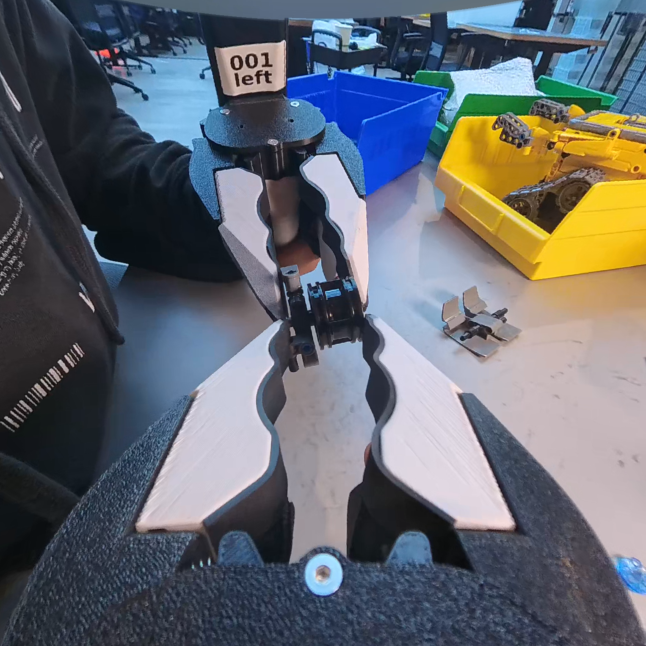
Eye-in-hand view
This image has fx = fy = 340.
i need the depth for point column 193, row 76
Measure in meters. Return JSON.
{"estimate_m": 4.71}
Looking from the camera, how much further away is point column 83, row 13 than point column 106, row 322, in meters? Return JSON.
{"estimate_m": 3.23}
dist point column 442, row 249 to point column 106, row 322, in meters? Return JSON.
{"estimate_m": 0.34}
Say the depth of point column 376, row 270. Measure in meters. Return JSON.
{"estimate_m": 0.36}
